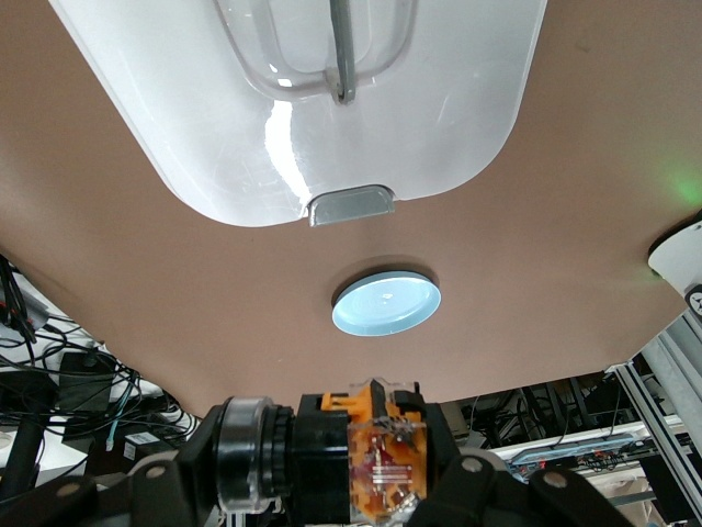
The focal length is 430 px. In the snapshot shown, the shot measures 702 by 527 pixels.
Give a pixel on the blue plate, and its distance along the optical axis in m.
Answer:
[386, 304], 0.725 m

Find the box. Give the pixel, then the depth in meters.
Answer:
[439,122], 0.266 meters

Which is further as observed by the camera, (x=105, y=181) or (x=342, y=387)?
(x=342, y=387)

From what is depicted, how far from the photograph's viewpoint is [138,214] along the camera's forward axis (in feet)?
1.597

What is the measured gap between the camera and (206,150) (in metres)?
0.257

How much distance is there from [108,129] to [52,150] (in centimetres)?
6.3

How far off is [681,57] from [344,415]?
53.1 cm

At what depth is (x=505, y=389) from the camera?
1247 millimetres

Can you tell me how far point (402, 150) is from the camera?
279 millimetres

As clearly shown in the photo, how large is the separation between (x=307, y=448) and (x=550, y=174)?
0.527m

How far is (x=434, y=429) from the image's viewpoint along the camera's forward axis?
132mm

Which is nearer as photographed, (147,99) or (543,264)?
(147,99)

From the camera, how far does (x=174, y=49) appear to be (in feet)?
0.679

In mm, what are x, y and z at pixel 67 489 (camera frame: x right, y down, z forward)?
(-69, 54, 101)

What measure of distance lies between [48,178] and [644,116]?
0.661 m

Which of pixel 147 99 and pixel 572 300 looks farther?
pixel 572 300

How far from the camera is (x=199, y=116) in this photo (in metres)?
0.238

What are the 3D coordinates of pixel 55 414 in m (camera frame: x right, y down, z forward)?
(-0.573, 0.287, 0.808)

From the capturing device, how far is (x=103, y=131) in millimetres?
397
